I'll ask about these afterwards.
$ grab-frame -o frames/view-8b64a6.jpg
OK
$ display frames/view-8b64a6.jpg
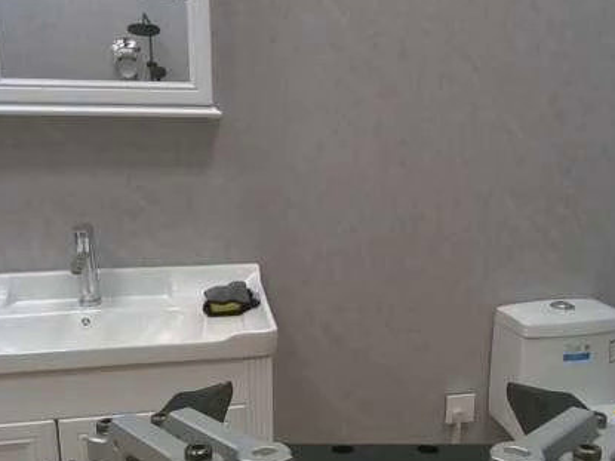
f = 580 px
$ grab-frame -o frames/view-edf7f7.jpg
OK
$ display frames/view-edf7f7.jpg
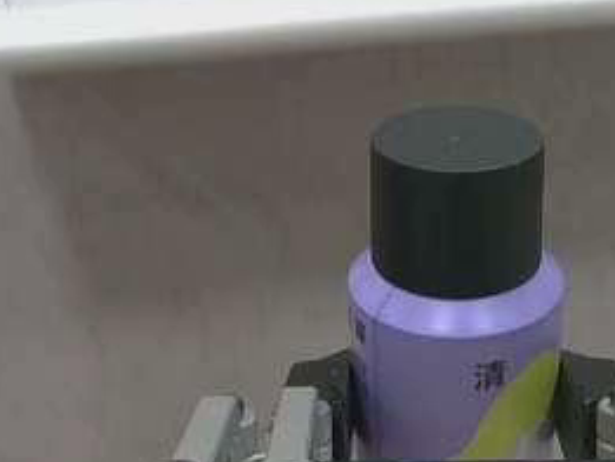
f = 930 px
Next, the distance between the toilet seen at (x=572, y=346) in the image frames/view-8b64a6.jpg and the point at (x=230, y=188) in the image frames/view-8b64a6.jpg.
About 3.2 ft.
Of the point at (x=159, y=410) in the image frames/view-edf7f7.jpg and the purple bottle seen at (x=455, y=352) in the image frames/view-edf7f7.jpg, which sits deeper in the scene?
The point at (x=159, y=410) in the image frames/view-edf7f7.jpg.
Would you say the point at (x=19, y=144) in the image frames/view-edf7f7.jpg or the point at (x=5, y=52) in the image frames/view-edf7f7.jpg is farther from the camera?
The point at (x=19, y=144) in the image frames/view-edf7f7.jpg.
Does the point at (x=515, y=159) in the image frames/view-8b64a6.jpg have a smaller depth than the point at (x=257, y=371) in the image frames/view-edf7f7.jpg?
No.
